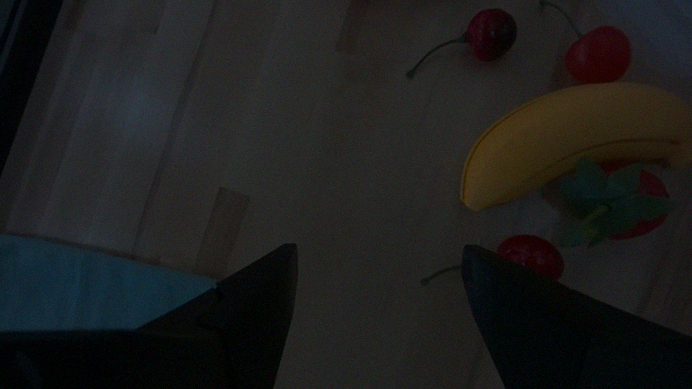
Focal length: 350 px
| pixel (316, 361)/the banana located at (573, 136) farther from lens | pixel (316, 361) |
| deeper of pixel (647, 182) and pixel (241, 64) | pixel (241, 64) |
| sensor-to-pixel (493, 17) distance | 16 cm |
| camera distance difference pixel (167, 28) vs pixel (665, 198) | 11 cm |
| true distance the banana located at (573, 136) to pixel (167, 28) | 25 cm |
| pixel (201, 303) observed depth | 7 cm |
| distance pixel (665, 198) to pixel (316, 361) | 17 cm |
